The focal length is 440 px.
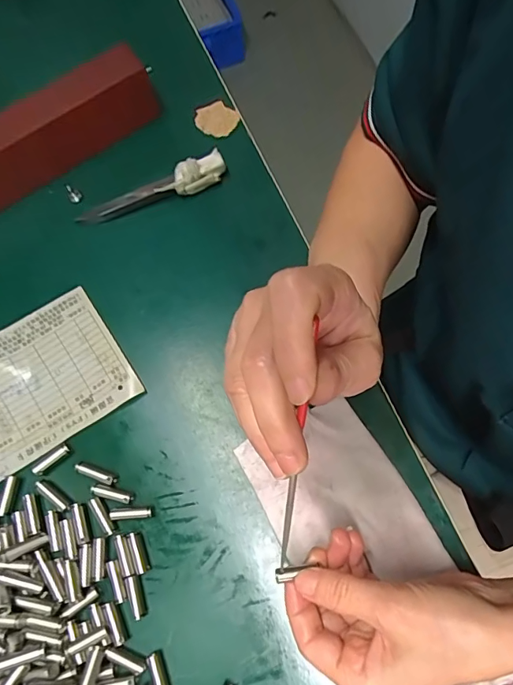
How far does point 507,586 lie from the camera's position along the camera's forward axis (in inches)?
7.62

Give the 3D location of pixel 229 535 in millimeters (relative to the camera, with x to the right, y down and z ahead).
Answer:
(-16, 121, 259)

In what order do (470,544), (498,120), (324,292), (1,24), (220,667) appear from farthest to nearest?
(1,24) > (470,544) > (220,667) > (498,120) > (324,292)

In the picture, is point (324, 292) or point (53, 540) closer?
point (324, 292)

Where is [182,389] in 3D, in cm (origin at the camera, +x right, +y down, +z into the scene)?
(-4.7, 3.5, 29.7)

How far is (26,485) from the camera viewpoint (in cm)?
27.9

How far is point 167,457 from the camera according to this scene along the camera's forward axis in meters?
0.281

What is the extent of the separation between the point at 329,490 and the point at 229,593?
0.086 meters

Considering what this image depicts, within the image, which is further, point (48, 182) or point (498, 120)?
point (48, 182)

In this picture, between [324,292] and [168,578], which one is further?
[168,578]

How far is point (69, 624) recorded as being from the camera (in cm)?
24.3

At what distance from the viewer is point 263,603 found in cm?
24.2

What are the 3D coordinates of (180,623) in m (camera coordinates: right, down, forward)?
(-0.045, 0.168, 0.242)

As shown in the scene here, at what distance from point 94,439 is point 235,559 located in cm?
11.7

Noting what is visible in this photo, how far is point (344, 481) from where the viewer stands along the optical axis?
0.258 meters

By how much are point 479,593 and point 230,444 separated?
164 mm

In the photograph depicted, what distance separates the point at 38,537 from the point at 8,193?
0.769ft

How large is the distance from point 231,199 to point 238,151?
39 mm

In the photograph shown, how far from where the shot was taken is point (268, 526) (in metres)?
0.258

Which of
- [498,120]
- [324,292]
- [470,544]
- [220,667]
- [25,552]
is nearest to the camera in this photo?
[324,292]

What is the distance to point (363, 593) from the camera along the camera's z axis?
188mm

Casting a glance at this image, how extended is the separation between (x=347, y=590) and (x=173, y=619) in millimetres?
116

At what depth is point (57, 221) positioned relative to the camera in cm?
35.3
